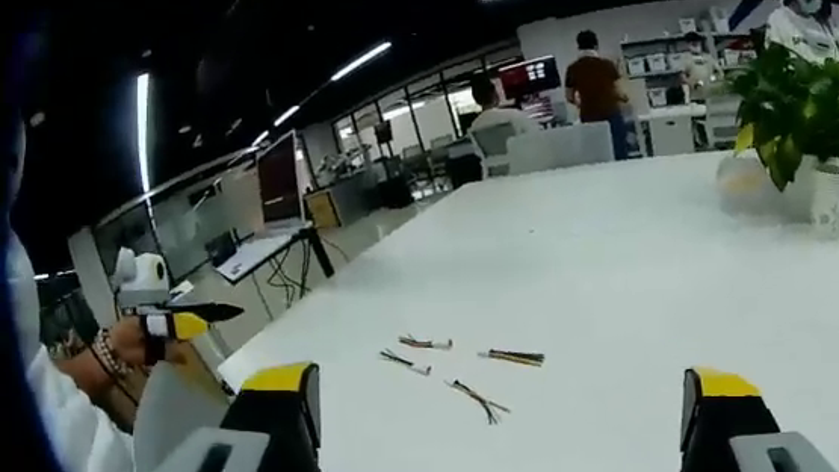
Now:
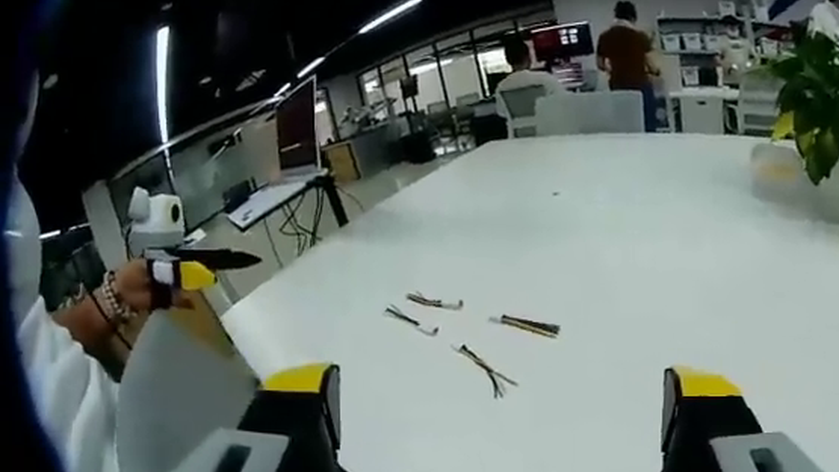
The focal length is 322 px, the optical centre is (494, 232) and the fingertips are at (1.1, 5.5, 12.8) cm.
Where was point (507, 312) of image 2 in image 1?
[494, 347]
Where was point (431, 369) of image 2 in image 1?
[426, 406]
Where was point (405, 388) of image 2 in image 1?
[404, 423]
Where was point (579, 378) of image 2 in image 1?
[566, 400]
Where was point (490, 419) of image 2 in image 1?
[487, 445]
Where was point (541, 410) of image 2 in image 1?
[534, 432]
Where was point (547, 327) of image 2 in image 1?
[533, 356]
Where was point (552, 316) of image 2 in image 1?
[536, 347]
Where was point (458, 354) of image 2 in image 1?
[452, 389]
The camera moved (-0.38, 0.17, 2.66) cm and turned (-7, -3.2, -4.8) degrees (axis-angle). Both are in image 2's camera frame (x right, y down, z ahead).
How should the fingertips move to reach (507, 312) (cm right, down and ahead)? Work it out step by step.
Same point in image 1: (494, 347)
Lens distortion: small
Corrected for the turn = (494, 347) rotated by (7, 3.2, 4.8) degrees = (504, 305)
Disparity in y = 305 − 312 = -7 px, too small to triangulate
Estimated depth ≈ 36.9 cm
Right of the camera ≈ 1.6 cm
Down from the camera ≈ 9.4 cm
From the fingertips = (right, down, depth) − fingertips = (1.6, 9.4, 36.9) − (1.1, 5.5, 12.8) = (0.5, 3.9, 24.1) cm
If I closed now, would that point be between the fingertips? no
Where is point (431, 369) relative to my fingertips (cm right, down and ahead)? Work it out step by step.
Same point in image 1: (426, 406)
Lens distortion: too large to triangulate
Estimated depth ≈ 30.8 cm
Right of the camera ≈ -6.5 cm
Down from the camera ≈ 14.2 cm
From the fingertips = (right, down, depth) − fingertips = (-6.5, 14.2, 30.8) − (1.1, 5.5, 12.8) = (-7.6, 8.7, 18.0) cm
If I closed now, would that point be between the fingertips? no
